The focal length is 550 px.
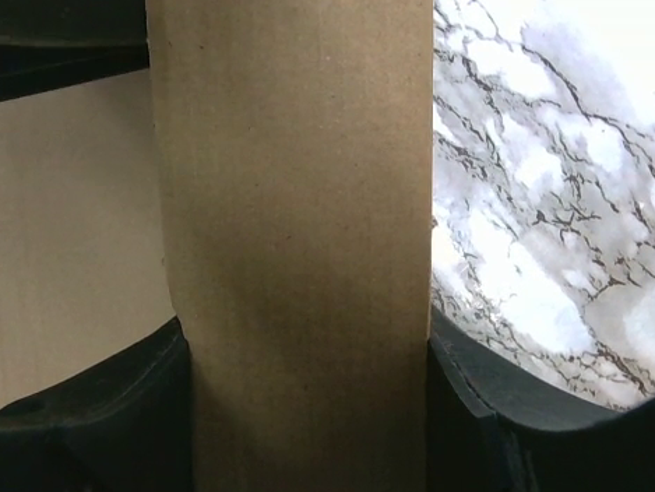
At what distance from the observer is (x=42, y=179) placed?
190 mm

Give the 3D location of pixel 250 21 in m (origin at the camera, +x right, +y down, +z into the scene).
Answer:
(-0.013, -0.038, 0.093)

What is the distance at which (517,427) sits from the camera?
2.38 inches

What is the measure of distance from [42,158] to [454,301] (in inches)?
6.22

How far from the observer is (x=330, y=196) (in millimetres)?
100

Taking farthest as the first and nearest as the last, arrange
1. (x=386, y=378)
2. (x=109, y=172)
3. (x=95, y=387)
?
(x=109, y=172) → (x=386, y=378) → (x=95, y=387)

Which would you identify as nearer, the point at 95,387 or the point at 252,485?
the point at 95,387

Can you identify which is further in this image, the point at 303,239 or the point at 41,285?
the point at 41,285

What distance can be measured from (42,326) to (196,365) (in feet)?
0.394

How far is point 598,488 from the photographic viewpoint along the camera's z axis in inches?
1.88

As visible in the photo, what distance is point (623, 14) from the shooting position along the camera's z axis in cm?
19.2

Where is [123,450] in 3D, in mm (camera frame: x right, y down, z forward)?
(-30, 30, 81)

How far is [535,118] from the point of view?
0.650 ft

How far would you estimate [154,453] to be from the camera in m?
0.094

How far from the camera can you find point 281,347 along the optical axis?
0.106 m

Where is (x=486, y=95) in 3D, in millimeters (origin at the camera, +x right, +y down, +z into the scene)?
(57, -54, 195)

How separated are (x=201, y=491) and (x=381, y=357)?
0.046m

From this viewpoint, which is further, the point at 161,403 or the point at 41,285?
the point at 41,285

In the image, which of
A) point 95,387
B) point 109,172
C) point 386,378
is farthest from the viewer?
point 109,172

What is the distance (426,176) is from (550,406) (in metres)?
0.045

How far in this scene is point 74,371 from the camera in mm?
203

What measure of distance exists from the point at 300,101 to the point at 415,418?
65 millimetres
